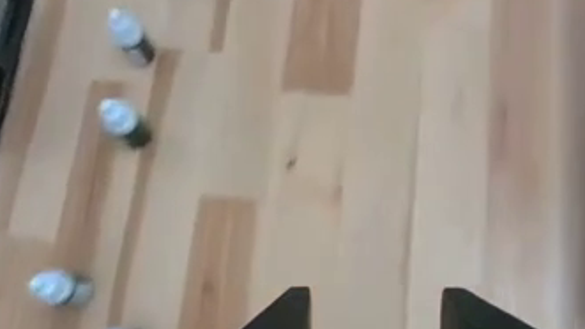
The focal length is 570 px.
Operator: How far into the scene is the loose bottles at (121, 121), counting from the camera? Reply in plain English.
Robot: The camera is separated from the loose bottles at (121, 121) by 35.0 cm.
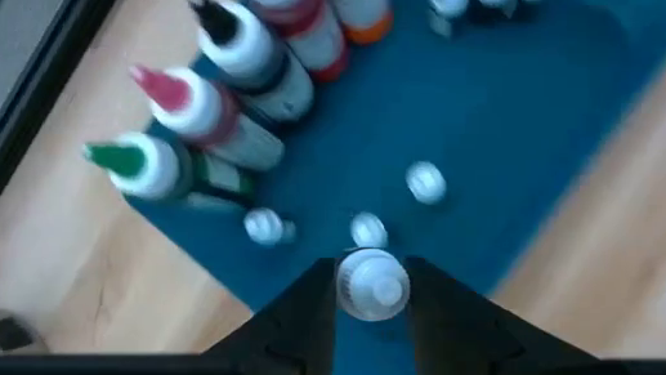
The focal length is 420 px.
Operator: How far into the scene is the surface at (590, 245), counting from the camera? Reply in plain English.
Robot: The camera is separated from the surface at (590, 245) by 22.6 cm.
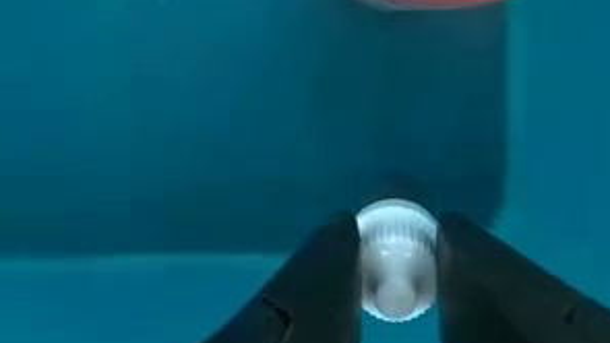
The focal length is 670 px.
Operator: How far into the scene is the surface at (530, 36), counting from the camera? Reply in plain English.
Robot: The camera is separated from the surface at (530, 36) by 14.7 cm.
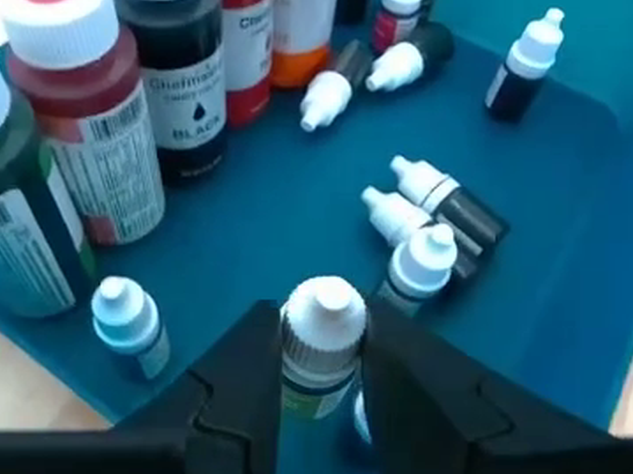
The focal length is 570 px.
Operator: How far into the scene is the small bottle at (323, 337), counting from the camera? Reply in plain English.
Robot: The camera is separated from the small bottle at (323, 337) by 9.7 cm.
